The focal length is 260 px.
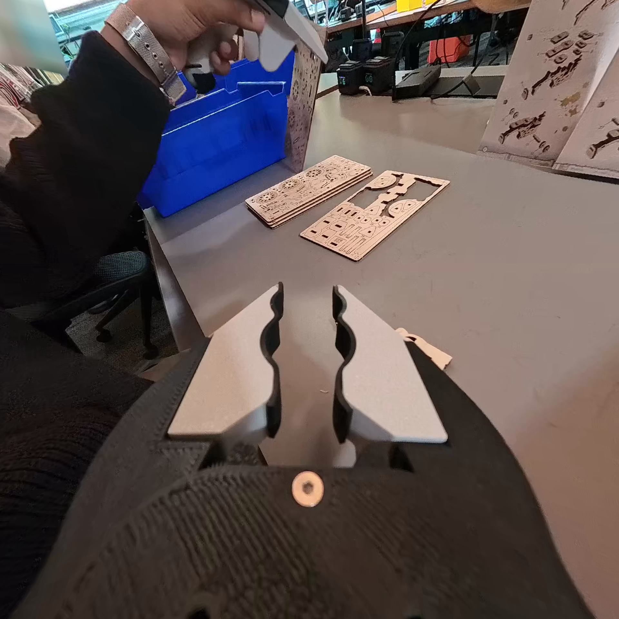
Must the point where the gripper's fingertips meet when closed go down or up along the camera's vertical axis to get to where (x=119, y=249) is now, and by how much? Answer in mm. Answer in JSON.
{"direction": "up", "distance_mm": 203}

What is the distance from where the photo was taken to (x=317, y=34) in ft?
0.988

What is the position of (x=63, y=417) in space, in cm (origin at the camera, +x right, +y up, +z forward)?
(-16.0, -7.0, 16.9)

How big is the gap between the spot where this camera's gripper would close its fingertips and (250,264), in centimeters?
16.2

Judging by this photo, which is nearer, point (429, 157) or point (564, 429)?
point (564, 429)

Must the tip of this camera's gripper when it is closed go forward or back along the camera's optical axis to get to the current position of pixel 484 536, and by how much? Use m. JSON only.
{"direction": "back", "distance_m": 0.109}

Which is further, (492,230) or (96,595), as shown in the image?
(492,230)

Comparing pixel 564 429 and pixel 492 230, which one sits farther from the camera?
pixel 492 230

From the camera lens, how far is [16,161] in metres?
0.271

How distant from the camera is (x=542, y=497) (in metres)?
0.121

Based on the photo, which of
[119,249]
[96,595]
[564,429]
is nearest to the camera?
[96,595]

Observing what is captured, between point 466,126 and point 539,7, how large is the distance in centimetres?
14.8

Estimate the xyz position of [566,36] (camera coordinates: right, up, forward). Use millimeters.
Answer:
(238, 253, 240)

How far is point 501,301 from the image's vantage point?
7.55 inches

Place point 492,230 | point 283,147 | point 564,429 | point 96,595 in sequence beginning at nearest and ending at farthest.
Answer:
point 96,595 < point 564,429 < point 492,230 < point 283,147

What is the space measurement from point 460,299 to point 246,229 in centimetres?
26.9

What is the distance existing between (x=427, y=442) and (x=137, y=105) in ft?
1.309

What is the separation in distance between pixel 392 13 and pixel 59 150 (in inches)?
97.71

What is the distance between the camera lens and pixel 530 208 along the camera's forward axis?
247 millimetres

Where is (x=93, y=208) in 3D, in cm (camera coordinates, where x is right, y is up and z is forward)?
(-25.8, 12.1, 31.0)

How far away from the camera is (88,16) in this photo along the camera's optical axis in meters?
3.888

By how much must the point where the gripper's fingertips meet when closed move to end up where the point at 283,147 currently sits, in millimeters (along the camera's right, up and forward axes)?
(-47, 279, 317)

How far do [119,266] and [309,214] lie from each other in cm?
28.1

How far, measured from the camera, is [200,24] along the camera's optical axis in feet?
0.846

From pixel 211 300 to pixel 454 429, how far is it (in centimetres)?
25.2

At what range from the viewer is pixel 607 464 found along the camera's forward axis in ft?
0.405

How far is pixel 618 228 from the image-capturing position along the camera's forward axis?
20.8cm
